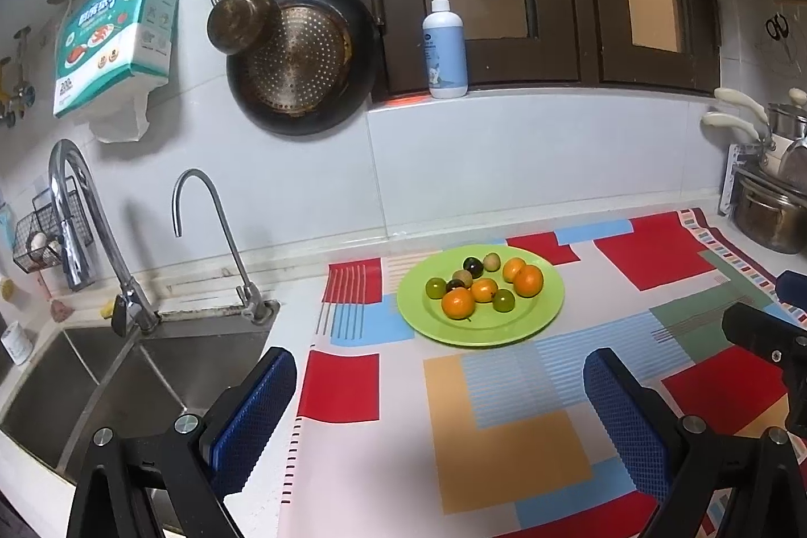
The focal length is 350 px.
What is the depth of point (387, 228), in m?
0.558
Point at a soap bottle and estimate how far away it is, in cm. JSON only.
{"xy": [442, 27], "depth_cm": 42.2}
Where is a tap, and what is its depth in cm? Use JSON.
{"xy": [259, 310], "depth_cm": 48.8}
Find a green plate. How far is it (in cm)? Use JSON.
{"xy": [489, 328], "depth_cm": 40.0}
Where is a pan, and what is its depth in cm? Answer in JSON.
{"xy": [309, 78], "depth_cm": 39.5}
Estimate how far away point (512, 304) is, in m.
0.423
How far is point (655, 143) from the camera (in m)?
0.532
